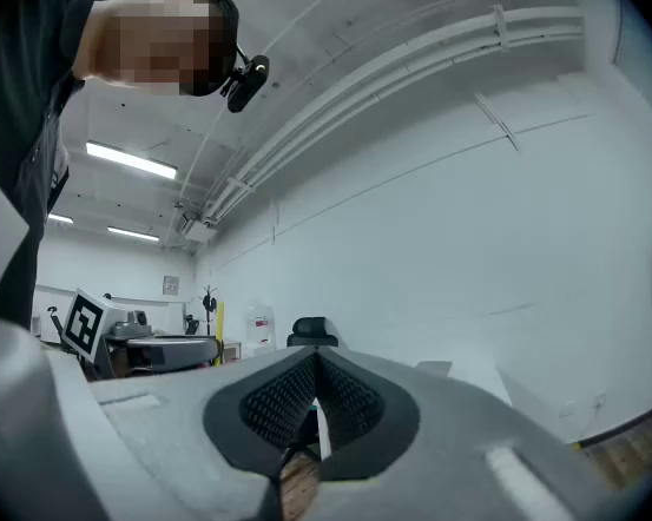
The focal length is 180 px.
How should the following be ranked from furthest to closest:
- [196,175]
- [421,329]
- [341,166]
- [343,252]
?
[196,175] → [341,166] → [343,252] → [421,329]

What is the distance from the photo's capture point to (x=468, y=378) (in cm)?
81.1

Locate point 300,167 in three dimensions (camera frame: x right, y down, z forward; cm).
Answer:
(-34.8, -126.6, 225.9)

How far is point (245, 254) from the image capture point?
280.3cm

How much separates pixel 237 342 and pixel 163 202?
3560mm

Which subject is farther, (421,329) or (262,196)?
(262,196)

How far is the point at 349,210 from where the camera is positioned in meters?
1.63

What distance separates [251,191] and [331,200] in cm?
120.7

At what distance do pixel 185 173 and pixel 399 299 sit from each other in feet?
13.01

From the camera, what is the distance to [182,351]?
138mm

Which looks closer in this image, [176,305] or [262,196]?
[262,196]

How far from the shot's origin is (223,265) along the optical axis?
341.3 cm

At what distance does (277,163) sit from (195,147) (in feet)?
5.70

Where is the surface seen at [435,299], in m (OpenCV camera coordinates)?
(0.723, 0.258, 1.059)

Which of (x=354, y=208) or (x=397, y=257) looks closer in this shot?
(x=397, y=257)

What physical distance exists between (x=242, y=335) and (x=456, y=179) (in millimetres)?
3233

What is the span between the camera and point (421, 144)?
1259mm

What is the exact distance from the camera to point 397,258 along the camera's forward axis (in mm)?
1275

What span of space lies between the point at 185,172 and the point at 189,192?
1.408 ft

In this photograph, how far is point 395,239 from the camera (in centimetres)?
130.9

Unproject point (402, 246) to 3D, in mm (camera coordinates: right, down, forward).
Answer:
(569, -101, 1267)

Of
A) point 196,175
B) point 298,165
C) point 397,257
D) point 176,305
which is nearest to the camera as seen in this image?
point 397,257

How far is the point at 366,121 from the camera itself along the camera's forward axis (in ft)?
5.50
